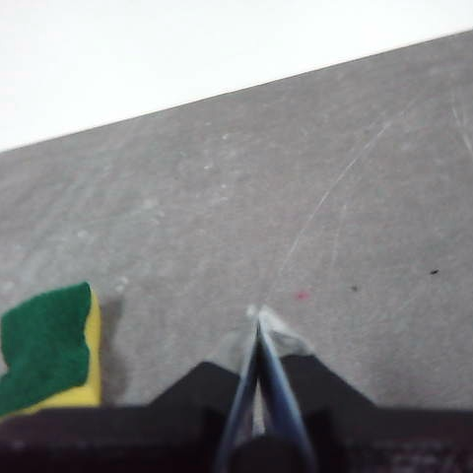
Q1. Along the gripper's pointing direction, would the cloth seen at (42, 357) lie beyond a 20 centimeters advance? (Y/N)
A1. N.

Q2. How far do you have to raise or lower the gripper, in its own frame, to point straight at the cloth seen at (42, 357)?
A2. 10.0 centimeters down.

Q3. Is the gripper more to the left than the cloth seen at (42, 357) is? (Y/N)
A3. N.

